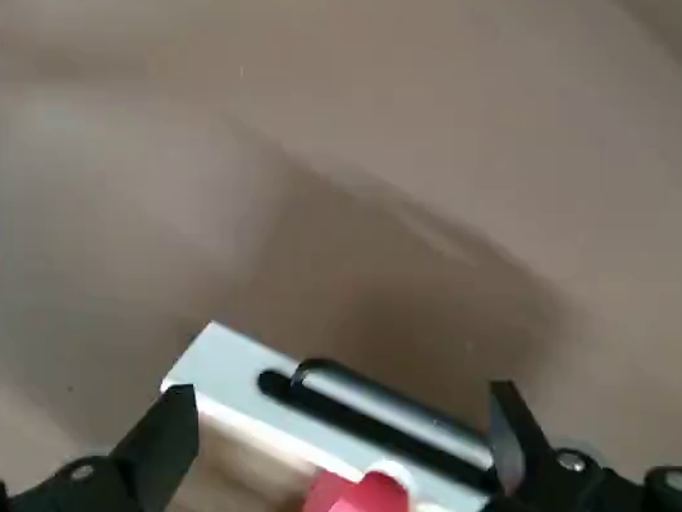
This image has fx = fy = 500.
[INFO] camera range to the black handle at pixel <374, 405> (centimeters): 34
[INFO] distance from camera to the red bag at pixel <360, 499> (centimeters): 32
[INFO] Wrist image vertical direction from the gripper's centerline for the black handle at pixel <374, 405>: down
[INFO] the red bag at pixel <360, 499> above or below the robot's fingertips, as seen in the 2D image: below
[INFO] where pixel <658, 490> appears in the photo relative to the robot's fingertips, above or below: below
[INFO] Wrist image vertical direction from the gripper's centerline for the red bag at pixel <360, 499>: down
